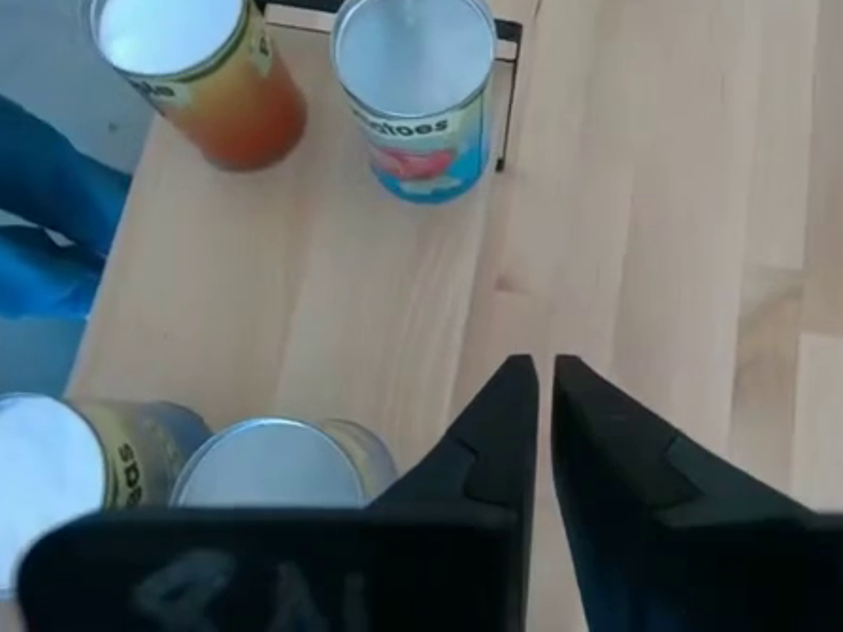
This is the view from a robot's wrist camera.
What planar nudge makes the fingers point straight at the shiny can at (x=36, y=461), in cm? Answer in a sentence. The lateral and vertical move bringing the gripper in line with the shiny can at (x=36, y=461) is 16.0 cm to the left and 7.2 cm down.
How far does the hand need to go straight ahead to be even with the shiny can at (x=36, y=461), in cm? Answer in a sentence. The forward distance from the fingertips along the gripper's pointing direction to the shiny can at (x=36, y=461) is 7.9 cm.
